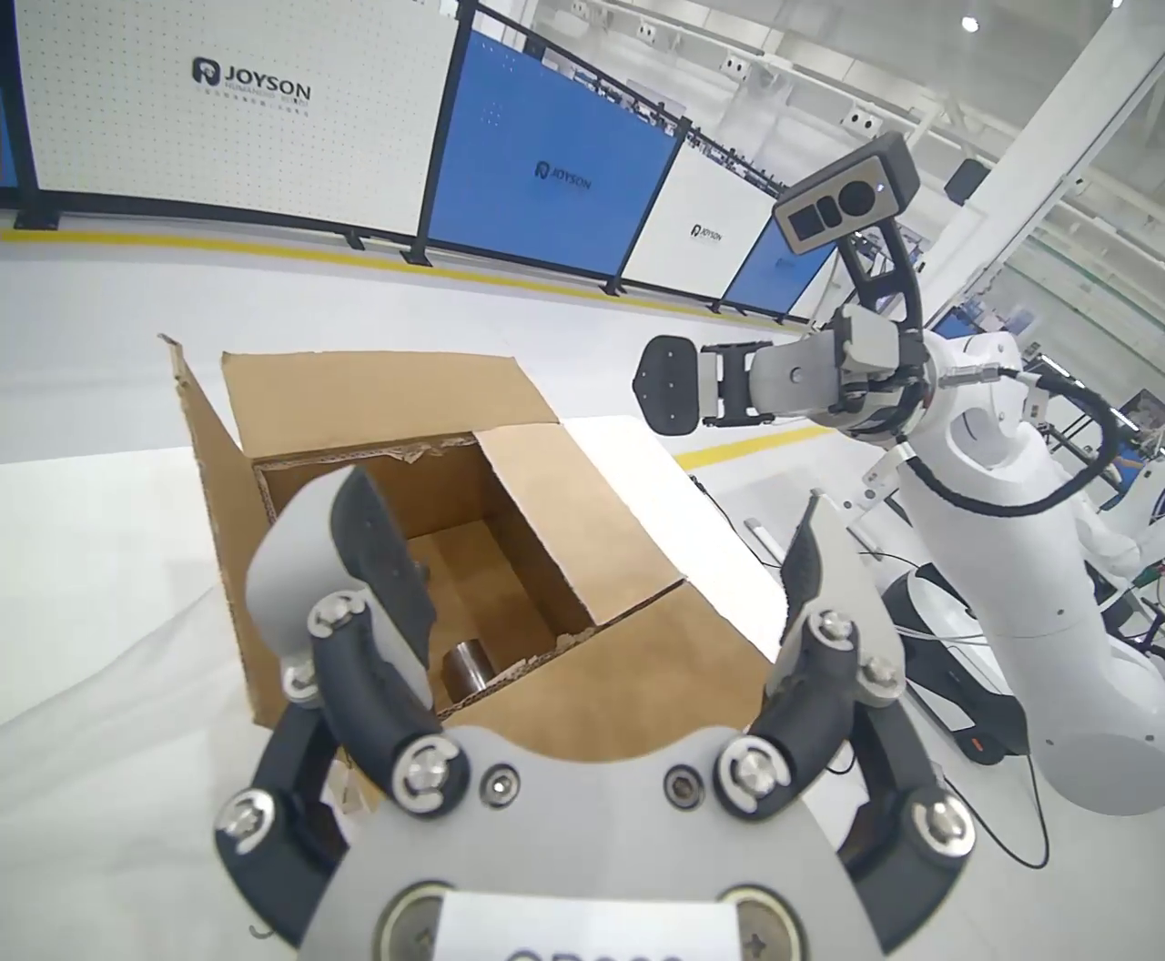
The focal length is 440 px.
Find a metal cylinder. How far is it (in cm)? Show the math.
Pixel: (467, 669)
Edge pixels: (443, 680), (488, 658)
Apparent size = sqrt((488 - 443)**2 + (680 - 658)**2) = 50 px
True size ~ 4.5 cm
Distance from the camera = focal length * true size / apparent size = 440 * 4.5 / 50 = 39.6 cm
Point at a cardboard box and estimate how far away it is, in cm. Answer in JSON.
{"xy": [616, 655], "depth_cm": 32.8}
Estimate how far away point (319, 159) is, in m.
1.764
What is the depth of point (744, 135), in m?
5.023
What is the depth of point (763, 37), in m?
4.615
